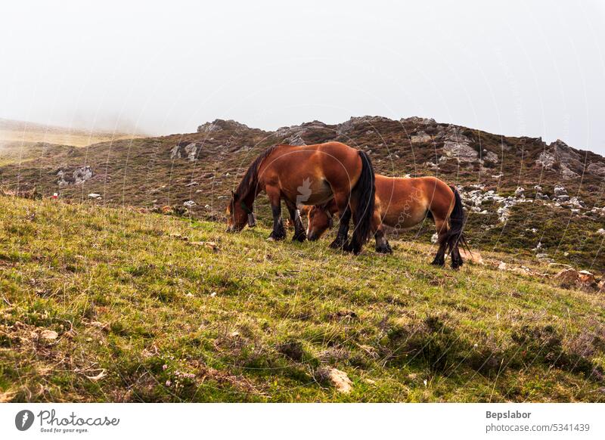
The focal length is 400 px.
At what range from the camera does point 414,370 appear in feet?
16.6

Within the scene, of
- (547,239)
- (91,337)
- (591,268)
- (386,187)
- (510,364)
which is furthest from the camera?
(547,239)

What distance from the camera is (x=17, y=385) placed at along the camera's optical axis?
10.1 feet

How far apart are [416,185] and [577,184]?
3339cm

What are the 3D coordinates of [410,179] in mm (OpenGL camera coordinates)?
(3842, 1443, -14125)

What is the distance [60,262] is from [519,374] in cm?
670

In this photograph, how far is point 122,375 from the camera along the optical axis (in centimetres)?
352

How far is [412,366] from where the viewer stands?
17.0 feet

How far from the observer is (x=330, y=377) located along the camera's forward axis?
4.28m

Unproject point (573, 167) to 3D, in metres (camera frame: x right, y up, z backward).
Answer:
(29.62, 5.74, -43.28)

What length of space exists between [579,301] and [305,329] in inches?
455

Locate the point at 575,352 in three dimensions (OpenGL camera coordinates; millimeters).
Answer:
(4296, -2091, -6242)

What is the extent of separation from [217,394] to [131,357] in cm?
87

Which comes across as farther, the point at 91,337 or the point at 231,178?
the point at 231,178

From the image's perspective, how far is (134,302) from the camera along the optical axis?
4.98 meters

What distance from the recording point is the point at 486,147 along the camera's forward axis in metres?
47.0

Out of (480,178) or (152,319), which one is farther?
(480,178)

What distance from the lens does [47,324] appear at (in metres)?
3.91

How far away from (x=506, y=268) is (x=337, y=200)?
10.5 meters

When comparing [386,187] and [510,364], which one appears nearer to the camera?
[510,364]

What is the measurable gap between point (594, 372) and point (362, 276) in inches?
167

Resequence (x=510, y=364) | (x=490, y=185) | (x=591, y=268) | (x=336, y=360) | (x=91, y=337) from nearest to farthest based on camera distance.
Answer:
(x=91, y=337) → (x=336, y=360) → (x=510, y=364) → (x=591, y=268) → (x=490, y=185)

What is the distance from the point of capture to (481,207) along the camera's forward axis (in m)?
33.1
